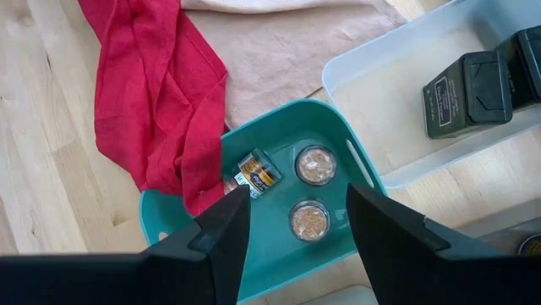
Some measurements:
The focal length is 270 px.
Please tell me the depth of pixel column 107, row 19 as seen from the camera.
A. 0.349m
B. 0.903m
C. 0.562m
A
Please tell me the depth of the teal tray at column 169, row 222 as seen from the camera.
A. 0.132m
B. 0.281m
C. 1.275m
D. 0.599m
B
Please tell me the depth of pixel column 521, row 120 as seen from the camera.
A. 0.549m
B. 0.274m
B
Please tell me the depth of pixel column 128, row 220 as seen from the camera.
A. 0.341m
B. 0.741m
A
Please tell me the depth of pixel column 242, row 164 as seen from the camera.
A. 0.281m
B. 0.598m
A
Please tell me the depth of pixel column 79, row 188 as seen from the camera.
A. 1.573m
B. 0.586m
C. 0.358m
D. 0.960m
C
